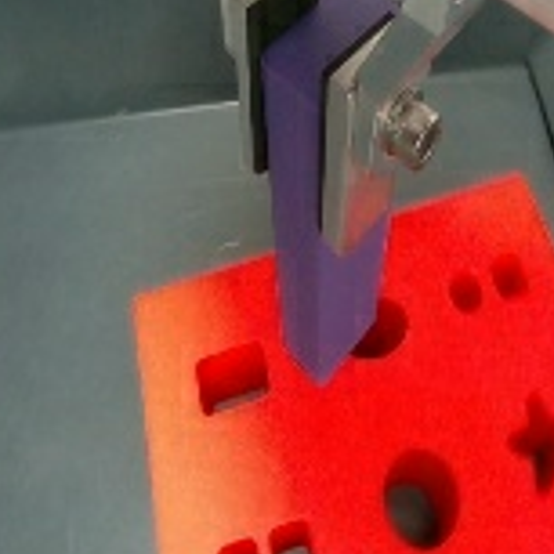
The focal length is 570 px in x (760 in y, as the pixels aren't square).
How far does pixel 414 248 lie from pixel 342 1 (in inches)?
6.96

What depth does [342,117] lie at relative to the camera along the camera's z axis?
0.430 feet

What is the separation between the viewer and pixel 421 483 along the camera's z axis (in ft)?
0.968

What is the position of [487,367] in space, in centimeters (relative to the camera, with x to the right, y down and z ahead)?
(10.6, 3.4, 28.4)

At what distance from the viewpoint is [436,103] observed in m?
0.415

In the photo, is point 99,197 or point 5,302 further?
point 99,197

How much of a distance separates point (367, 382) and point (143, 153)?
21.8 centimetres

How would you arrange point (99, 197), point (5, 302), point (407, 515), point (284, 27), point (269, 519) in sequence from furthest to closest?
point (99, 197)
point (5, 302)
point (407, 515)
point (269, 519)
point (284, 27)

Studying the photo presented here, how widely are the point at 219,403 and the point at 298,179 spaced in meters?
0.188

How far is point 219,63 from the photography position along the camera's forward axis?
408mm

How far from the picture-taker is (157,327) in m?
0.302

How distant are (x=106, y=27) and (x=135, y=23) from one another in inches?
0.78

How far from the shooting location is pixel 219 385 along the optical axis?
12.33 inches

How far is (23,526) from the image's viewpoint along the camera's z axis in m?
0.315

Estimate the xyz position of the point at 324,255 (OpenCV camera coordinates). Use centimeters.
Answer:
(1.4, -0.5, 17.3)

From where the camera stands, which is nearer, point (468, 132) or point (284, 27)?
point (284, 27)

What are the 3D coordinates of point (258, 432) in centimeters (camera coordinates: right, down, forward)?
(-0.9, 5.7, 27.7)

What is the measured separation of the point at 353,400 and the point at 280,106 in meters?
0.160

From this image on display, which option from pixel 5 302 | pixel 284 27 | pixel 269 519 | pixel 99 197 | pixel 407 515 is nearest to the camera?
pixel 284 27

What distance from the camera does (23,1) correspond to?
372mm

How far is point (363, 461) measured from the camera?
0.883ft

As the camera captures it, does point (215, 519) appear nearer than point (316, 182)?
No

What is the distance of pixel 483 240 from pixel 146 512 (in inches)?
8.63
